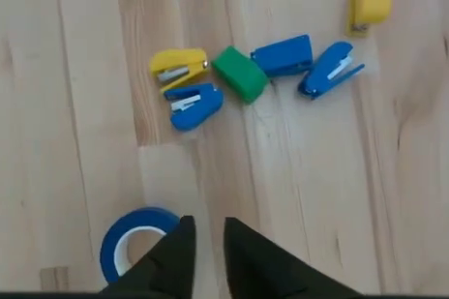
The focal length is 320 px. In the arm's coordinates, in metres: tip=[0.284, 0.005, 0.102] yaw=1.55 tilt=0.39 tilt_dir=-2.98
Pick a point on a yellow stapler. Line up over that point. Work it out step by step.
Yellow stapler: at (176, 64)
Going straight down, the gripper lands at: (207, 206)
Gap right in the image: about -0.021 m
Gap up in the image: about 0.095 m
Image right, in the arm's axes = (cos(yaw), sin(yaw)) = (cos(1.55), sin(1.55)) = (0.021, 1.000)
Image up, in the arm's axes = (-sin(yaw), cos(yaw)) = (-1.000, 0.021)
Move = gap right * image right + gap up * image up = -0.021 * (0.021, 1.000) + 0.095 * (-1.000, 0.021) = (-0.095, -0.019) m
Goal = tip + move = (0.284, 0.005) + (-0.095, -0.019) = (0.189, -0.014) m
Distance to move = sqrt((-0.095)^2 + (-0.019)^2) = 0.097 m
Already lined up (within 0.02 m)? 0.097 >= 0.02, so no
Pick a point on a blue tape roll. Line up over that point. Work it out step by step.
Blue tape roll: at (153, 219)
Going straight down, the gripper lands at: (207, 206)
Gap right in the image: about -0.035 m
Gap up in the image: about -0.008 m
Image right, in the arm's axes = (cos(yaw), sin(yaw)) = (cos(1.55), sin(1.55)) = (0.021, 1.000)
Image up, in the arm's axes = (-sin(yaw), cos(yaw)) = (-1.000, 0.021)
Move = gap right * image right + gap up * image up = -0.035 * (0.021, 1.000) + (-0.008) * (-1.000, 0.021) = (0.007, -0.035) m
Goal = tip + move = (0.284, 0.005) + (0.007, -0.035) = (0.291, -0.030) m
Distance to move = sqrt(0.007^2 + (-0.035)^2) = 0.036 m
Already lined up (within 0.02 m)? 0.036 >= 0.02, so no
